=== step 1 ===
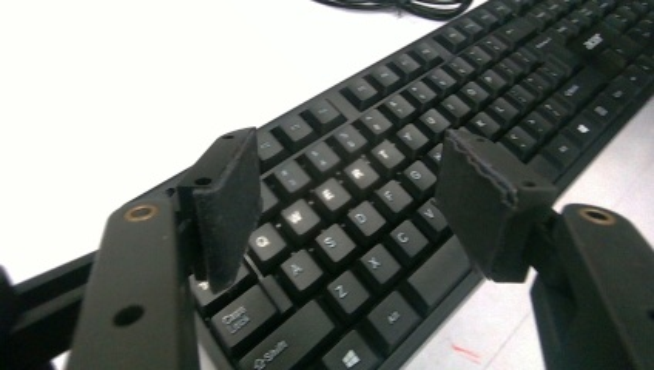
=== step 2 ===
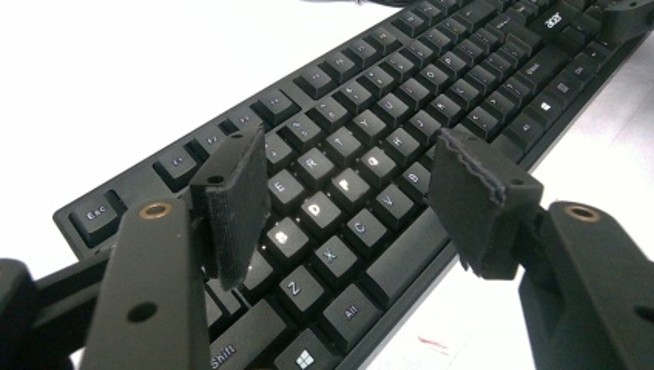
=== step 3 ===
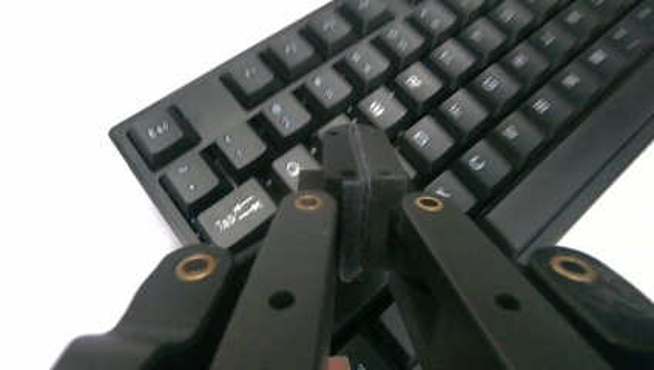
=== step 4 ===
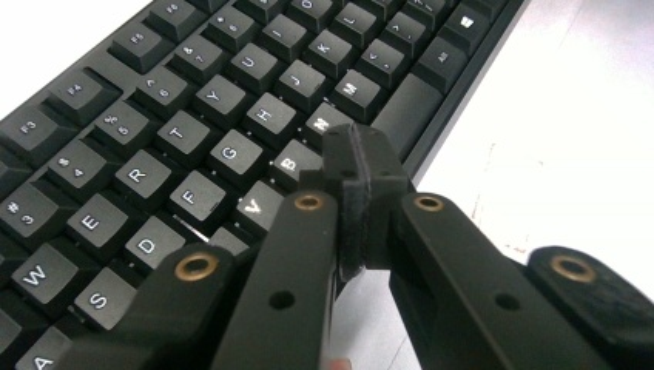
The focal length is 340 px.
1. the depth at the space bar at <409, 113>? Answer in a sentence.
The depth of the space bar at <409, 113> is 12.5 cm.
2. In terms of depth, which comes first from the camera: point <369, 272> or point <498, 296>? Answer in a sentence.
Of point <369, 272> and point <498, 296>, nearest the camera position is point <498, 296>.
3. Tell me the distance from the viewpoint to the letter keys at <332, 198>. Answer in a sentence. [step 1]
The distance between the lens and the letter keys at <332, 198> is 15.7 cm.
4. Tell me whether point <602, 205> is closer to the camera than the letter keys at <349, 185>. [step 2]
No
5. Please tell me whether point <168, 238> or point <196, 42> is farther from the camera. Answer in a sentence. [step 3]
Of point <168, 238> and point <196, 42>, the one farther from the camera is point <196, 42>.
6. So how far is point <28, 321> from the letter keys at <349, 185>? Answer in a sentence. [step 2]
The actual distance between point <28, 321> and the letter keys at <349, 185> is close to 11.5 cm.
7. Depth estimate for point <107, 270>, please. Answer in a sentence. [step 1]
Seen from the camera, point <107, 270> lies at a depth of 6.0 cm.
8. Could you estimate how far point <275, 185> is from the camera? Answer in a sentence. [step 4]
Point <275, 185> lies at roughly 11.2 cm from the camera.
